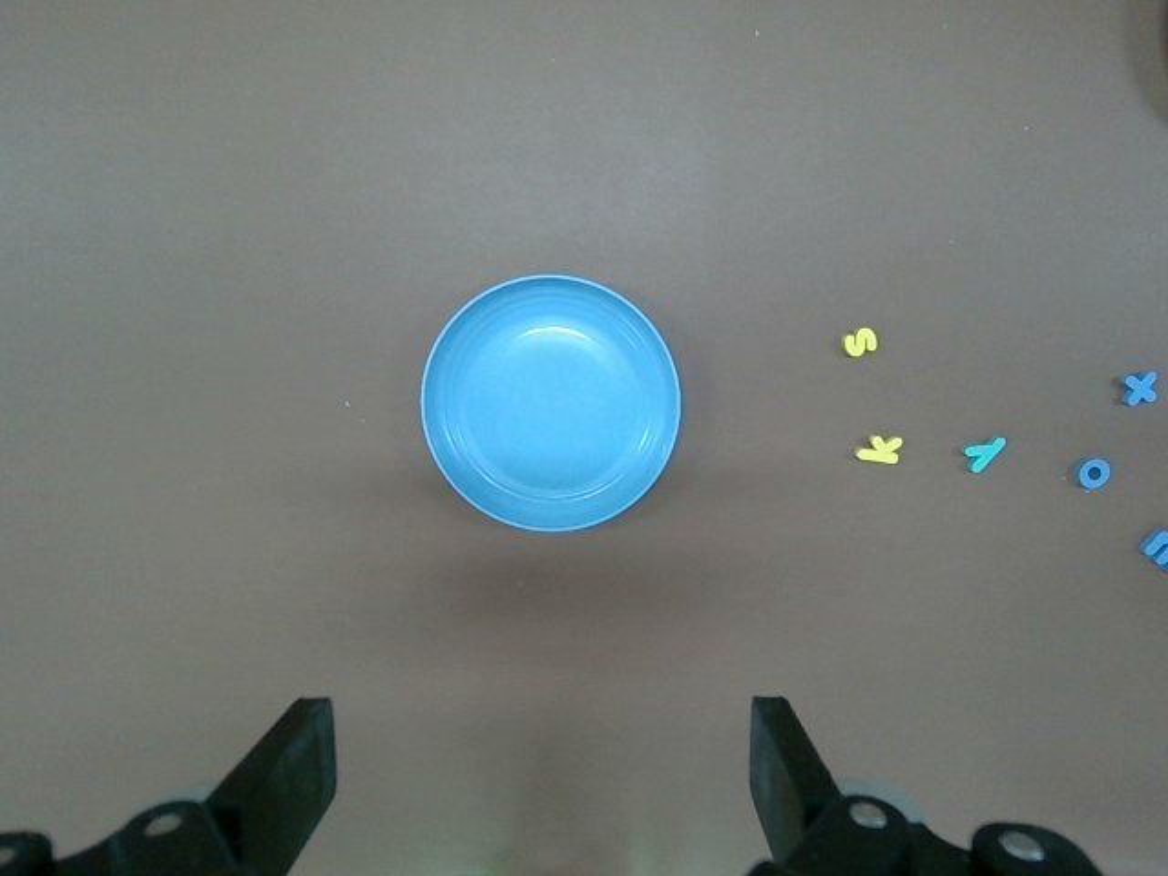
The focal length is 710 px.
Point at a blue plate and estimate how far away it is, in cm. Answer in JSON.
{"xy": [550, 384], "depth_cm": 55.1}
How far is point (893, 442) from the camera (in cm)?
56.5
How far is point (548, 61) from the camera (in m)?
0.514
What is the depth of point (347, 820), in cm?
62.8
